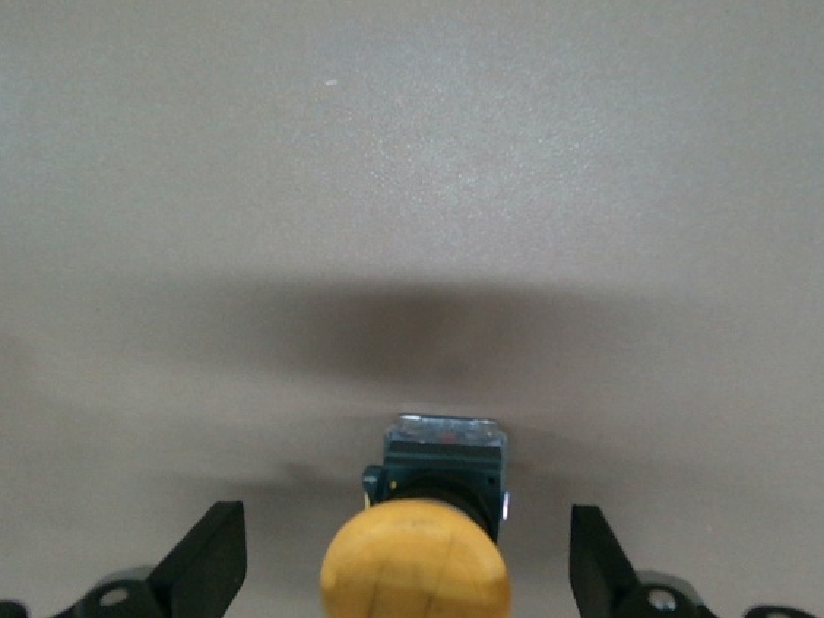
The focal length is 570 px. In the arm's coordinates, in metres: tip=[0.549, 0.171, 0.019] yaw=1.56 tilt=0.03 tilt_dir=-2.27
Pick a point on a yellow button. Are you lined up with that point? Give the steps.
Yellow button: at (415, 582)
Where the gripper would land: (413, 520)
Error right in the picture ≈ 0.005 m
Error up in the picture ≈ 0.014 m (as if seen from straight overhead; perspective puts the point's pixel below the landing spot)
Picture right, in the arm's axes = (cos(yaw), sin(yaw)) = (cos(1.56), sin(1.56)) = (0.011, 1.000)
Picture up, in the arm's axes = (-sin(yaw), cos(yaw)) = (-1.000, 0.011)
Move = error right · picture right + error up · picture up = 0.005 · (0.011, 1.000) + 0.014 · (-1.000, 0.011) = (-0.014, 0.005) m
New position = tip + move = (0.549, 0.171) + (-0.014, 0.005) = (0.535, 0.176) m
Distance to move = √((-0.014)² + 0.005²) = 0.015 m
Lined up (within 0.02 m)? 0.015 < 0.02, so yes
